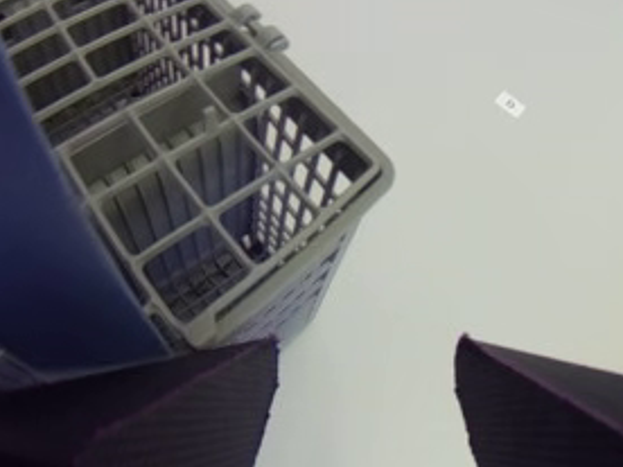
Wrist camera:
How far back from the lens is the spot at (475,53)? 31.7 cm.
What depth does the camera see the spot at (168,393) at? 7.7 cm.
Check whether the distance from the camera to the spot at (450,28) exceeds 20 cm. Yes.
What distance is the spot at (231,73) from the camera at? 14.0 cm.
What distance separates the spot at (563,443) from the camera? 6.6 cm.
